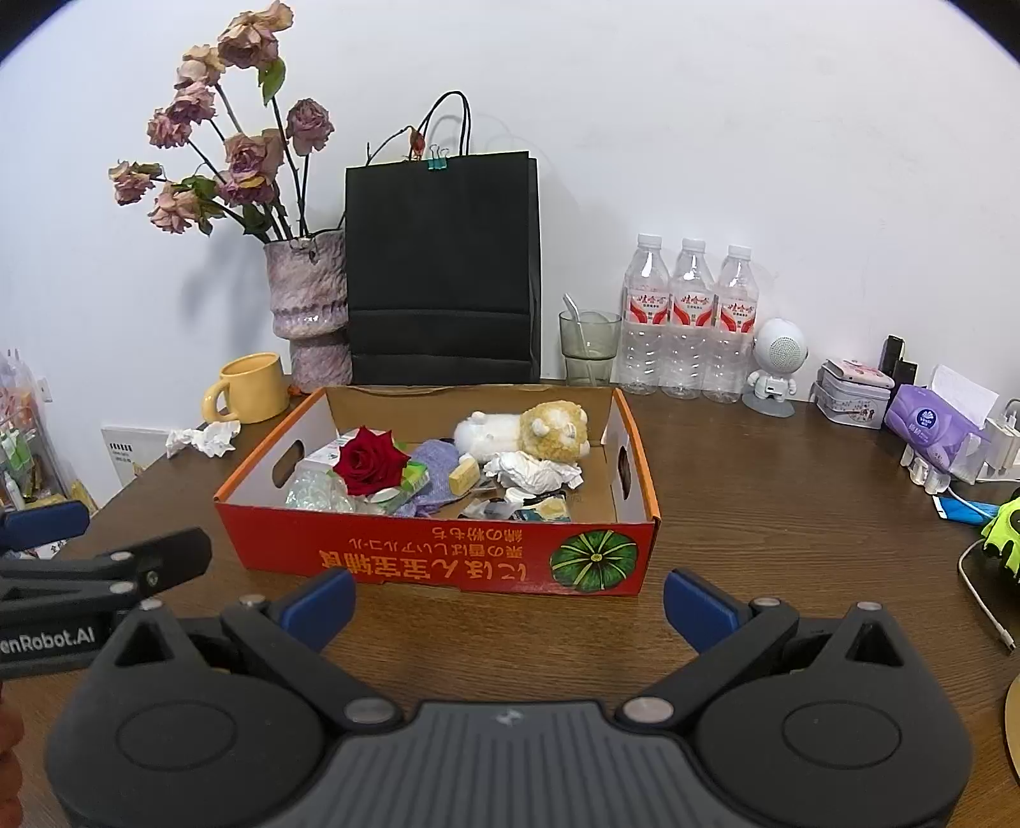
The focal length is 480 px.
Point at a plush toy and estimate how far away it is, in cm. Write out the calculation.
Pixel: (554, 429)
Opposite edges: (520, 433), (586, 430)
Span in pixels = sqrt((586 - 520)^2 + (433 - 430)^2) = 66 px
True span ≈ 5.8 cm
Depth = focal length * true span / span in pixels = 480 * 5.8 / 66 = 42.2 cm
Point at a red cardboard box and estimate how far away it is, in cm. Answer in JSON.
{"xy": [600, 553], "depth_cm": 30.5}
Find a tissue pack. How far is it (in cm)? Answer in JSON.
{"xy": [918, 415], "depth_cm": 43.1}
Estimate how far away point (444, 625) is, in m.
0.310
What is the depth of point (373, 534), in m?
0.311
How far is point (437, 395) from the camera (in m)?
0.501
